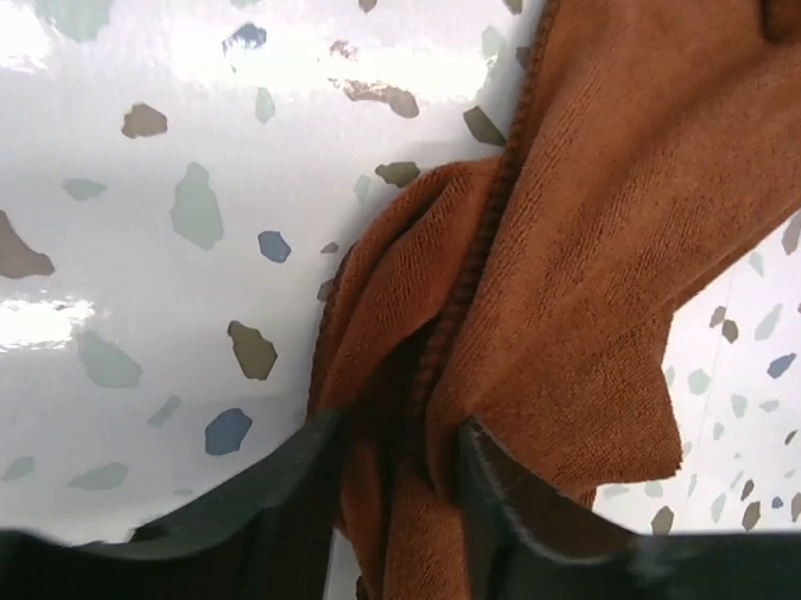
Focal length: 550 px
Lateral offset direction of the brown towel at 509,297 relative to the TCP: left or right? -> Right.
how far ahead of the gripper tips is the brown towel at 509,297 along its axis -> 0.9 inches.
